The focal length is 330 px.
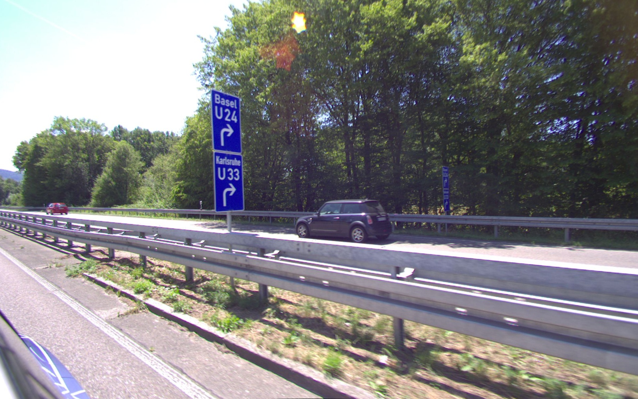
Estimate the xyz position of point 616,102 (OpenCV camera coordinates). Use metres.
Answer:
(11.09, -3.40, 12.14)

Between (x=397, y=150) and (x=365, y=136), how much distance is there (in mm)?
3299

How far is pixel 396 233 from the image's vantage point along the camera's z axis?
9.69 meters

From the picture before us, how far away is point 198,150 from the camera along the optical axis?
99.1 ft

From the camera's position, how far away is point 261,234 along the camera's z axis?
47.9ft

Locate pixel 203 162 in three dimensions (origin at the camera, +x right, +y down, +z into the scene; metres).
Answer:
(-10.53, -3.33, 31.52)

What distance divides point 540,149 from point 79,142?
217ft

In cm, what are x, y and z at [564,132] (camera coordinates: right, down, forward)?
(1206, -309, 1597)

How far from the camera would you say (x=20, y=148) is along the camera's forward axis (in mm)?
77242

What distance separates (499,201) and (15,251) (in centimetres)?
1904

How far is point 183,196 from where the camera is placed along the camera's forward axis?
29.1m

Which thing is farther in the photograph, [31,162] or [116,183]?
[31,162]

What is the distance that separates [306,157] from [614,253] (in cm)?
1679

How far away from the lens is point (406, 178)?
18.0m

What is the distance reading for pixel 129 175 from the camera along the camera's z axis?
171ft

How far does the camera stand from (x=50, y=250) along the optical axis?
10.5 metres

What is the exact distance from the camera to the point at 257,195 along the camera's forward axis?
1053 inches

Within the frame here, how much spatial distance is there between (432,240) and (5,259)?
11612 millimetres

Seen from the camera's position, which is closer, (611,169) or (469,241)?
(469,241)

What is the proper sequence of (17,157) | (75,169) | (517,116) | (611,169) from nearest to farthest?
(517,116), (611,169), (75,169), (17,157)

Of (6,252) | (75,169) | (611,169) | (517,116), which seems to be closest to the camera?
(6,252)

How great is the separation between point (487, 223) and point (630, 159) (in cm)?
623

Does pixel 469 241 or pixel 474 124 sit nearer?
pixel 469 241
